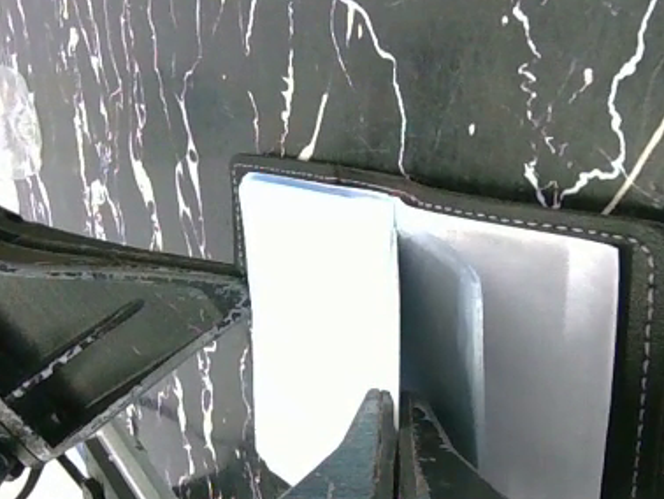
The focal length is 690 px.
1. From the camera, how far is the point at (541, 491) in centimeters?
13 cm
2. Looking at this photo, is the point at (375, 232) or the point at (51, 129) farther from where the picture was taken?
the point at (51, 129)
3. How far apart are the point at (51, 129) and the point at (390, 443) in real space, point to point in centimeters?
41 cm
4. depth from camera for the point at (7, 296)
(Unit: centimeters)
21 cm
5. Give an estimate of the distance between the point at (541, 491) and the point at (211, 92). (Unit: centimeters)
17 cm
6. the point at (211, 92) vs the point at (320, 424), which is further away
the point at (211, 92)
